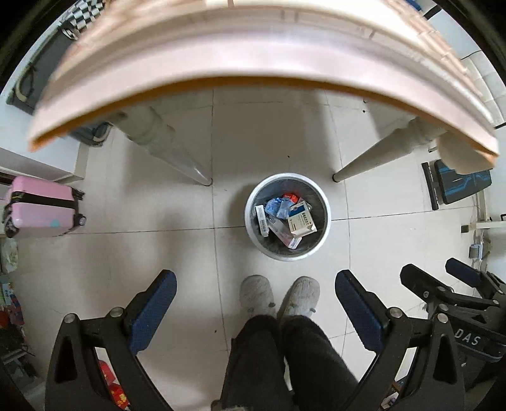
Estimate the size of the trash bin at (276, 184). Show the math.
Actual size: about 25.8 cm
Edges: (287, 173), (287, 260)
Apparent size = 260 - 173 = 87 px
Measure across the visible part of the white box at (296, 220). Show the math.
Actual size: about 7.4 cm
Edges: (288, 224), (310, 215)
Apparent size = sqrt((310 - 288)^2 + (224 - 215)^2) = 24 px
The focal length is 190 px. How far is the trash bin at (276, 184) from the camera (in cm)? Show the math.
Distance from the camera = focal length * actual size / apparent size = 190 * 25.8 / 87 = 56.3 cm
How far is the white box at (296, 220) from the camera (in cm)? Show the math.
Distance from the camera = focal length * actual size / apparent size = 190 * 7.4 / 24 = 58.6 cm
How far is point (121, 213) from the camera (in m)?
0.79
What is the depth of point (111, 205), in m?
0.79
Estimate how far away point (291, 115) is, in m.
0.84
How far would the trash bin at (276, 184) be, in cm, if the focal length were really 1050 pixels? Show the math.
Distance from the camera = focal length * actual size / apparent size = 1050 * 25.8 / 87 = 311.4 cm
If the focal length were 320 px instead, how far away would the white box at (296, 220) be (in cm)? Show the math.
Distance from the camera = focal length * actual size / apparent size = 320 * 7.4 / 24 = 98.7 cm
